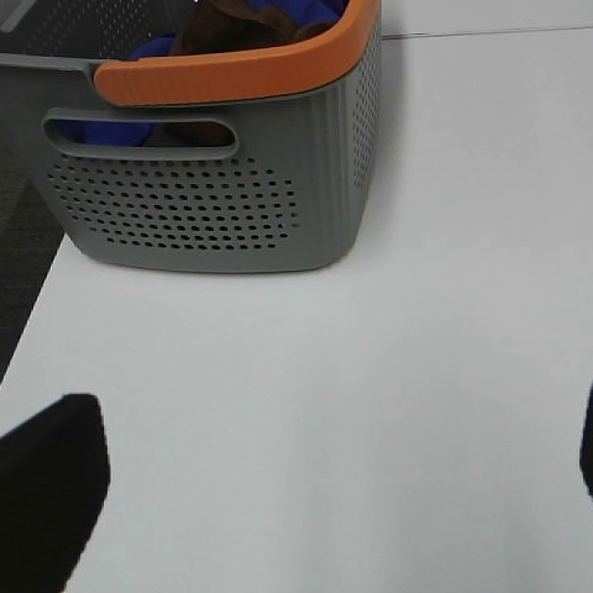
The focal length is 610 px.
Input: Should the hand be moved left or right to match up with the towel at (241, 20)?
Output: Left.
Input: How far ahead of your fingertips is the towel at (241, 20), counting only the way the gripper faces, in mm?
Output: 427 mm ahead.
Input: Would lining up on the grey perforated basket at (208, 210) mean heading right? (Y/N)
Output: N.
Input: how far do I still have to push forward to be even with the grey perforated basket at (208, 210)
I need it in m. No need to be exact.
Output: Looks like 0.31 m.
